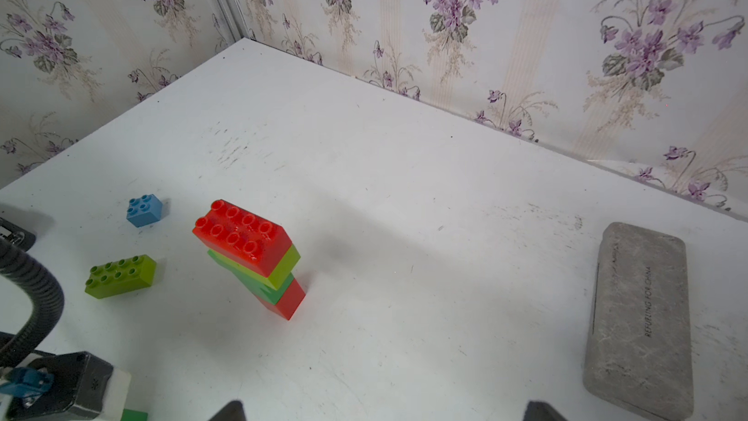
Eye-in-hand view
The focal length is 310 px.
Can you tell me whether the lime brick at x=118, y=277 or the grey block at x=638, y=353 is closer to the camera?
grey block
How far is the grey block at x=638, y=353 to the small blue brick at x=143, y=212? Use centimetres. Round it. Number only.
56
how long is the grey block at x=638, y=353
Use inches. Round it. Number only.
6
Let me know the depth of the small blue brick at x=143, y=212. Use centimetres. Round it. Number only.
41
